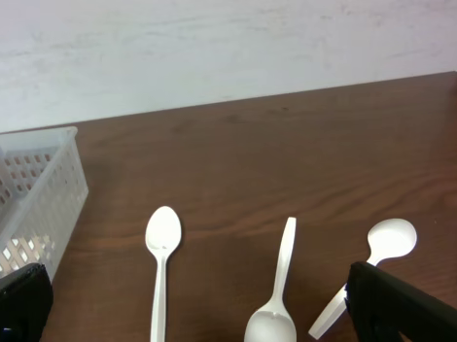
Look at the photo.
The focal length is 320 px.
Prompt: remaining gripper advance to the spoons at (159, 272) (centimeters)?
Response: 16.6 centimeters.

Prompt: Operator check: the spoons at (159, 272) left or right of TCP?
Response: Left.

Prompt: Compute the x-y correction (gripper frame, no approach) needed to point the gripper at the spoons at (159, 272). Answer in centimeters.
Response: Left: 3.3 centimeters, down: 14.3 centimeters.

